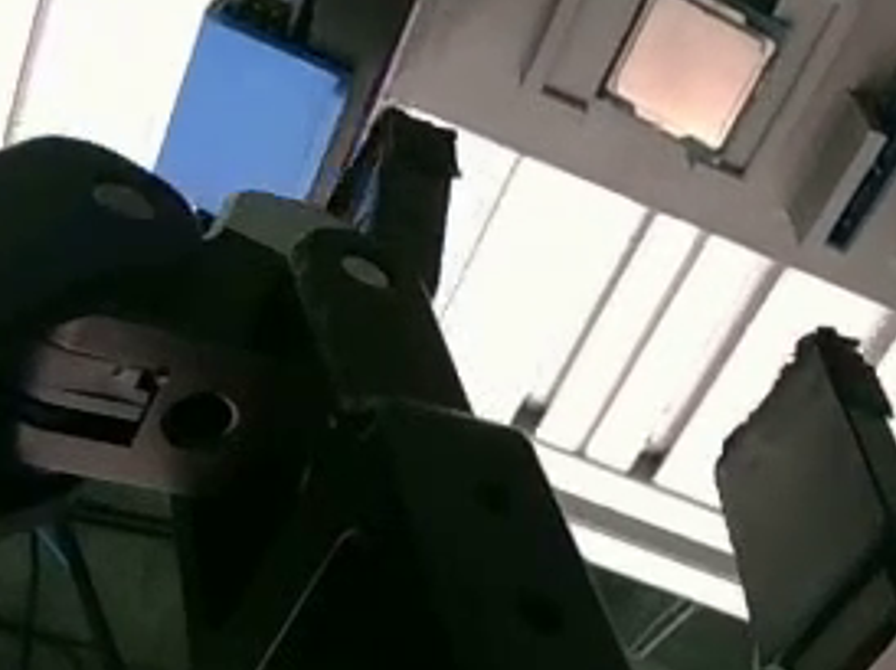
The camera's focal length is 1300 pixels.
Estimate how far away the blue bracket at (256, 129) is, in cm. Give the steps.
Actual size: about 2.1 cm
Endpoints: (177, 97), (322, 156)
Size in the image = sqrt((322 - 177)^2 + (156 - 97)^2) = 157 px
Depth = focal length * actual size / size in the image = 1300 * 2.1 / 157 = 17.4 cm
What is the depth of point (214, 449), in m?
0.103
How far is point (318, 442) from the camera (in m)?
0.098
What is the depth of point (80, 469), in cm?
9.9
